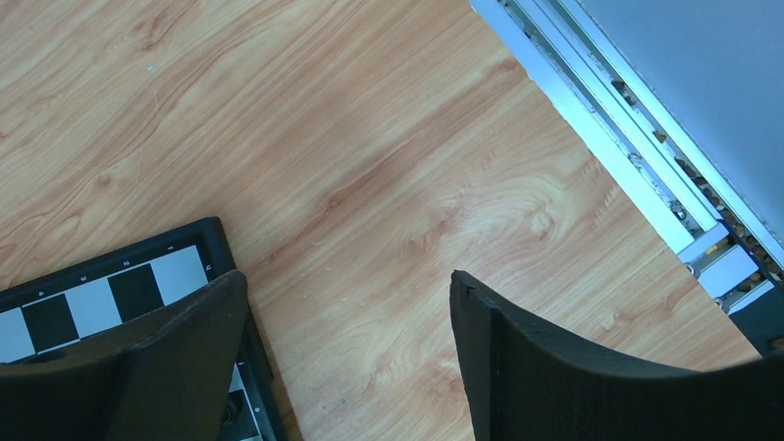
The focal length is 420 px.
Determine whether the metal rail located at column 629, row 139 is positioned to the right of the gripper in the frame. True or false?
Answer:
True
Would a 20 cm advance of the TCP along its approach vector fall short of the metal rail located at column 629, row 139? True or false?
Answer:
False
